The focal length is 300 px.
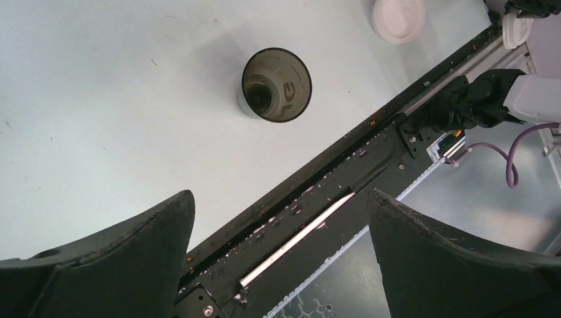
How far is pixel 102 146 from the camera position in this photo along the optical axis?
370 millimetres

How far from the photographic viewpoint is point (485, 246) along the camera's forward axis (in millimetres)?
76

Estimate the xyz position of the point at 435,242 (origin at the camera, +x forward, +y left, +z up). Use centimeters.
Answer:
(8.2, -4.3, -2.3)

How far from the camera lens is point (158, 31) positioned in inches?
15.31

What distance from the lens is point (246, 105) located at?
362mm

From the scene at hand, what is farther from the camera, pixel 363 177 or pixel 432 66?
pixel 432 66

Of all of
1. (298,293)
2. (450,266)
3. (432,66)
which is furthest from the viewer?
(432,66)

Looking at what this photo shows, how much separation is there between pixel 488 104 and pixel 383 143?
0.165 metres

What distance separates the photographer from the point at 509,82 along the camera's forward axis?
42.1cm

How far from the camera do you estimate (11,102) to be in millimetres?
337

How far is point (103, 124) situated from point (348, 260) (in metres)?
0.422

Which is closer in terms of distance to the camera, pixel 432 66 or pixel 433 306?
pixel 433 306

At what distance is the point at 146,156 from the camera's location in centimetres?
38.8

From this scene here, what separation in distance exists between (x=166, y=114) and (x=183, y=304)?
262 mm

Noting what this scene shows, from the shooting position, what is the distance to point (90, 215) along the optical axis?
0.367 metres

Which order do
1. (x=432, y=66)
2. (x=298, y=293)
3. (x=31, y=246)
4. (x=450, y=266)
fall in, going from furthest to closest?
(x=432, y=66)
(x=298, y=293)
(x=31, y=246)
(x=450, y=266)

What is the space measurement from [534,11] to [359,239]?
1.645 ft

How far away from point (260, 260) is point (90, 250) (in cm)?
39.3

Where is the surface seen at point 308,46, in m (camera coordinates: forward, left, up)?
(0.466, -0.045, 0.179)

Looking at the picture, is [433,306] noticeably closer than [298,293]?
Yes

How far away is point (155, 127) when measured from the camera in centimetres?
39.1

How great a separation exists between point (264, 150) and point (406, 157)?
270 mm

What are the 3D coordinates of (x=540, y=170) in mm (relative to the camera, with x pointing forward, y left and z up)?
(684, -617, -28)
